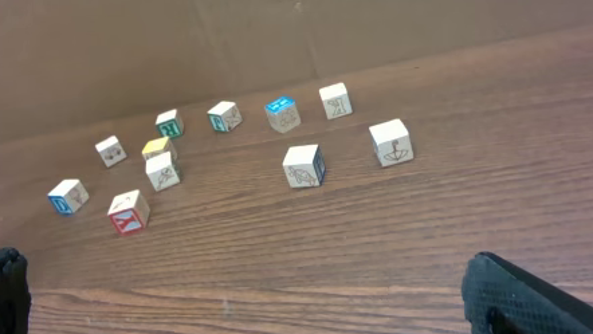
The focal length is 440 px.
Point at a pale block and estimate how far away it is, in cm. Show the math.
Pixel: (389, 134)
Endpoints: (386, 123), (397, 163)
Span in the image = √((397 − 386)² + (163 − 123)²) = 41 px
True span ≈ 3.8 cm
Distance from the camera = focal length × true span / span in the image = 440 × 3.8 / 41 = 40.8 cm
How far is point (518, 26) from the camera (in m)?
0.53
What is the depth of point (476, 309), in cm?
9.0
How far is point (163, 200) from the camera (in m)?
0.49
